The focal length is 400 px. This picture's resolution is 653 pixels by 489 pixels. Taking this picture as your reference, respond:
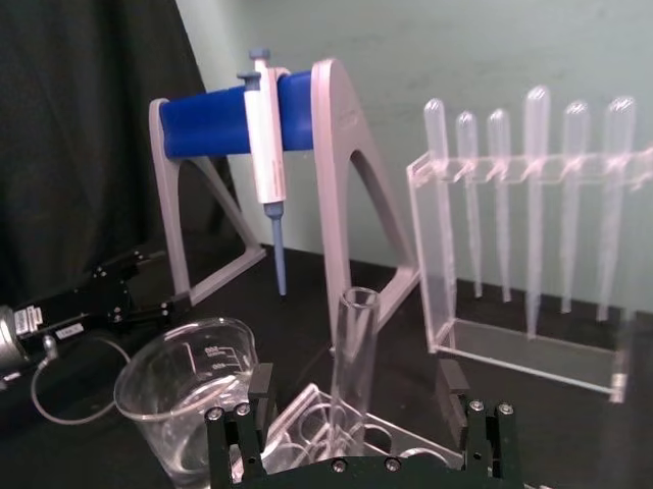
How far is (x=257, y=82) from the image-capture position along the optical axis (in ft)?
1.163

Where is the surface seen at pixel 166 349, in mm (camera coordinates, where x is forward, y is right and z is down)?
(304, -121, 80)

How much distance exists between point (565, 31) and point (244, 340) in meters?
0.592

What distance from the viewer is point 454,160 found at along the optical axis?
0.309 m

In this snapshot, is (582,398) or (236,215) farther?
(236,215)

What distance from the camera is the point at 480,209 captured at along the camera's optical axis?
2.527 feet

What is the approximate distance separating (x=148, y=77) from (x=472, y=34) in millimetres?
635

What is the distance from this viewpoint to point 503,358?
0.366 metres

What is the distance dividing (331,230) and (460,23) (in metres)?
0.466

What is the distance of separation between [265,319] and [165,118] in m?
0.285

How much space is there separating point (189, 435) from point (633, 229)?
69.4cm

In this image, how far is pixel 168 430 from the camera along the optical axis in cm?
23.7

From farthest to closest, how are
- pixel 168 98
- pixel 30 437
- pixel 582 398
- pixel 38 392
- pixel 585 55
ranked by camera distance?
pixel 168 98
pixel 585 55
pixel 38 392
pixel 30 437
pixel 582 398

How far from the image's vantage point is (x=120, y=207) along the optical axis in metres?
0.836

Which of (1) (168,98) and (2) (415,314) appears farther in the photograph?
(1) (168,98)

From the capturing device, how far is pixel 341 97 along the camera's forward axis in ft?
1.147

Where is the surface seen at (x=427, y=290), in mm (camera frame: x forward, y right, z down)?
(364, 92, 41)

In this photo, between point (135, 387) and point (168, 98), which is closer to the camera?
point (135, 387)

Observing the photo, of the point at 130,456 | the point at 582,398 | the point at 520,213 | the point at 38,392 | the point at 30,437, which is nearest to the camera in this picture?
the point at 582,398

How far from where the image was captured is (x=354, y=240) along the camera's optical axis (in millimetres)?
1018

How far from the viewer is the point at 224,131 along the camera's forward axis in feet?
1.452

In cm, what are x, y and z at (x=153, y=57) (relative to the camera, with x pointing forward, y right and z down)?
(82.8, -35.8, -39.1)

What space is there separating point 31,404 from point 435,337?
460mm
